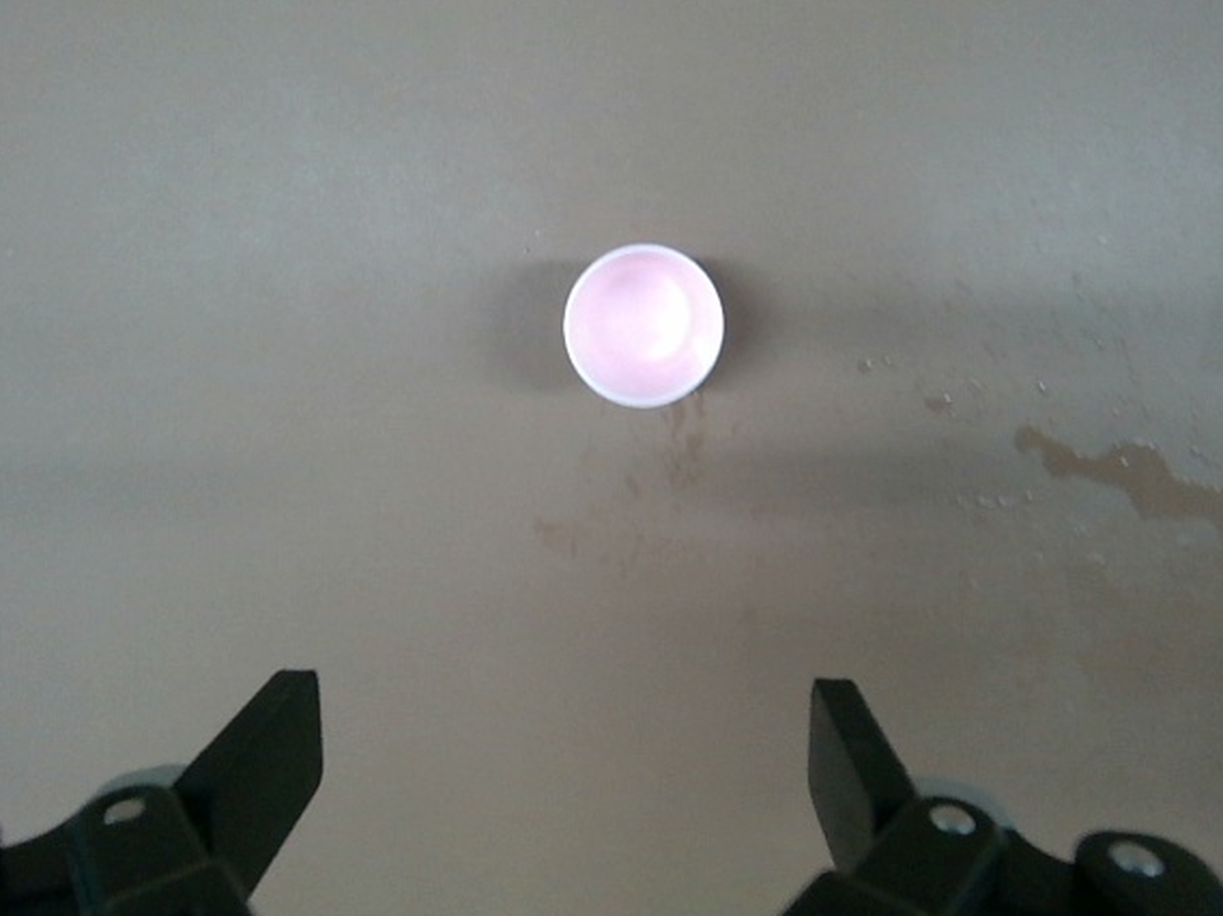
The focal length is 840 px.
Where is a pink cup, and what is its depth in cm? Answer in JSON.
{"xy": [643, 312], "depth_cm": 45.2}
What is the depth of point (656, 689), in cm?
52.2
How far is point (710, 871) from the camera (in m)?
0.544
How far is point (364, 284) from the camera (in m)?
0.479
